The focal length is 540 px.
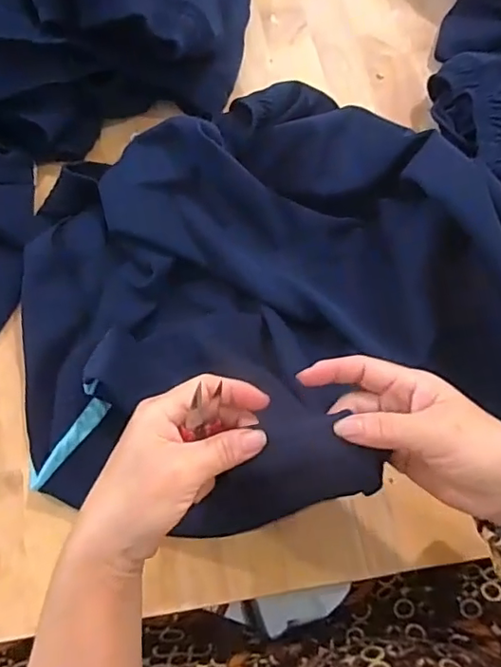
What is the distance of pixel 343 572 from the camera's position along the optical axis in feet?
1.455

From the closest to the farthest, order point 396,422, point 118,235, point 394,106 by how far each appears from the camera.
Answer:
point 396,422 < point 118,235 < point 394,106

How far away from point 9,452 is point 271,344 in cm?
24.0

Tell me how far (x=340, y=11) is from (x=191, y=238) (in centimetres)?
36.4

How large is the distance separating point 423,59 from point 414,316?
12.89 inches

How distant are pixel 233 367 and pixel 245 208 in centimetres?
14.9

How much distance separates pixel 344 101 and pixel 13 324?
0.419 meters

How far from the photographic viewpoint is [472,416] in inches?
13.13

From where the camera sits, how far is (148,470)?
0.314 metres

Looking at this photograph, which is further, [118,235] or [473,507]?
[118,235]

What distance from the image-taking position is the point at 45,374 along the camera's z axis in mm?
464

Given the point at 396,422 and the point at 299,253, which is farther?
the point at 299,253

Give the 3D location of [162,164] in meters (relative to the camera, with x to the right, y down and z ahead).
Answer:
(-0.081, -0.156, 0.479)

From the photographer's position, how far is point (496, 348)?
451 millimetres

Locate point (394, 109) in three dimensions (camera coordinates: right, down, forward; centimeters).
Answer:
(15.8, -24.7, 58.0)

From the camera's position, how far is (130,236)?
0.492 m

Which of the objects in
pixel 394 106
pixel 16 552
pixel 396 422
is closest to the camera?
pixel 396 422

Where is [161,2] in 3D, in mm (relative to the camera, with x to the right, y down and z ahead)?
(-79, -294, 448)

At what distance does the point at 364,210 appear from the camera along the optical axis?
1.679ft

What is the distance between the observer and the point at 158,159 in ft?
1.569

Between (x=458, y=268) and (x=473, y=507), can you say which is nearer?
(x=473, y=507)

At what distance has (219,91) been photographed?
22.26 inches

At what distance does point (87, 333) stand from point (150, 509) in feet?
0.691
